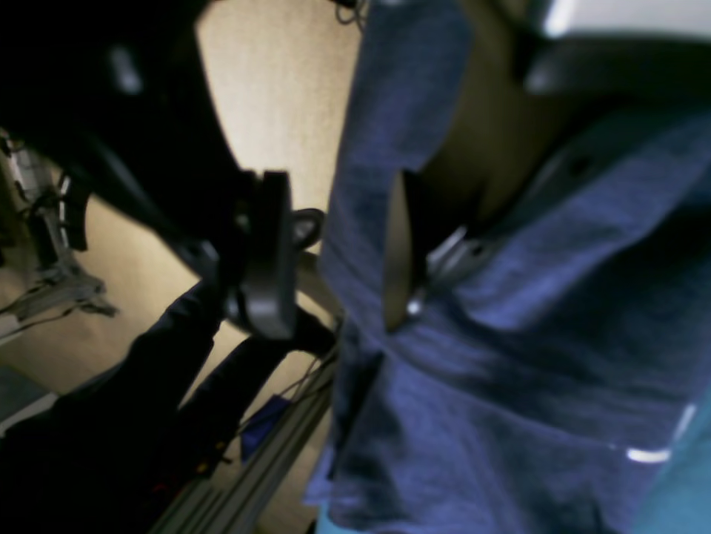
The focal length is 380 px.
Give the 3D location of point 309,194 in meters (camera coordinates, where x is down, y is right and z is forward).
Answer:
(-0.210, -0.136, 1.083)

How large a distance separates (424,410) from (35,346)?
9.805 feet

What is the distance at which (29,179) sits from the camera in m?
1.511

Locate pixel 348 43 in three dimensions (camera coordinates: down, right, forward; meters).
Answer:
(-0.505, -0.018, 0.883)

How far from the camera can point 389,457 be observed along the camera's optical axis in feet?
0.800

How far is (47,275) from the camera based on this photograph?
5.794ft

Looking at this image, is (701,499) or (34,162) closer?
(701,499)

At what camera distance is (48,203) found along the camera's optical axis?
158.2 centimetres

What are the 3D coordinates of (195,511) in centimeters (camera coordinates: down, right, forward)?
(38.5, -25.4, 62.0)

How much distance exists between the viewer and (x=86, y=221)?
1.609m

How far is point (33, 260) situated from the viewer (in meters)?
1.906

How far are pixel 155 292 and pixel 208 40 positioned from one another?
104.3 cm

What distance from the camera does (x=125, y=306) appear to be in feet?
5.790

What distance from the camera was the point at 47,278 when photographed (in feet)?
5.795

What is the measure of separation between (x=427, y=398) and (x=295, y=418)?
664 mm

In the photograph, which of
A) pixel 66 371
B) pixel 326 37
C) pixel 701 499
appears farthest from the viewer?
pixel 66 371

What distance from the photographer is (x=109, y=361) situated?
205.5 centimetres

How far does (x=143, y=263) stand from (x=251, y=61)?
99.3 centimetres

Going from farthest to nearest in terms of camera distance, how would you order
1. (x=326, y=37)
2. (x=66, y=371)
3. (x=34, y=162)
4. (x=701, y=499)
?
(x=66, y=371)
(x=34, y=162)
(x=326, y=37)
(x=701, y=499)

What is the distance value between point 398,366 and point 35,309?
1.930 metres

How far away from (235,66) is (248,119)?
0.125m

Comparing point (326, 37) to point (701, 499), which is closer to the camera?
point (701, 499)

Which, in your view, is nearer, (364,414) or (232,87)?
(364,414)
